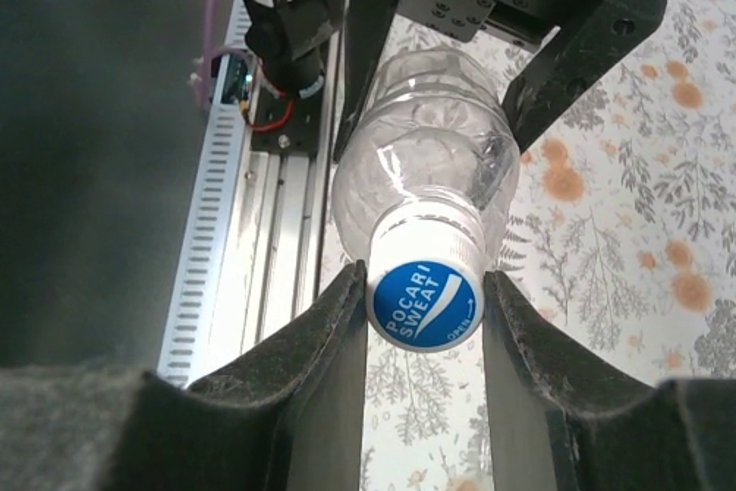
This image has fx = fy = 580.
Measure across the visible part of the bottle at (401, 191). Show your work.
True span ~ 5.8 cm
Opposite edges: (336, 174), (505, 218)
Span in pixels = sqrt((505 - 336)**2 + (218 - 174)**2) = 175 px
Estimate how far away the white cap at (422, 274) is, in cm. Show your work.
True span ~ 2.8 cm
Opposite edges: (368, 272), (483, 278)
Span in pixels = sqrt((483 - 368)**2 + (278 - 272)**2) = 115 px
Depth = focal length * true span / span in pixels = 580 * 2.8 / 115 = 14.1 cm
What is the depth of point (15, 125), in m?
0.596
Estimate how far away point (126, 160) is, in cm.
59.2
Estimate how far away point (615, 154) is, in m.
0.664
